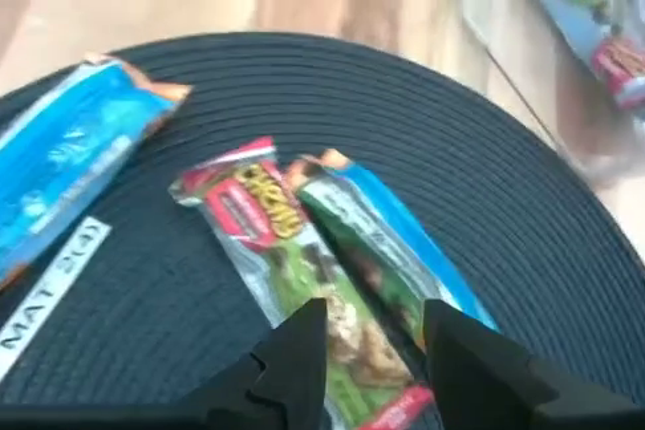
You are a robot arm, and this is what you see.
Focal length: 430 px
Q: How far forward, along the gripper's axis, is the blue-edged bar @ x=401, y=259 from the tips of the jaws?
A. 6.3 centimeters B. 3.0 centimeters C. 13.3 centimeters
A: A
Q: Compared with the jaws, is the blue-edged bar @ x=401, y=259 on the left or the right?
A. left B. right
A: B
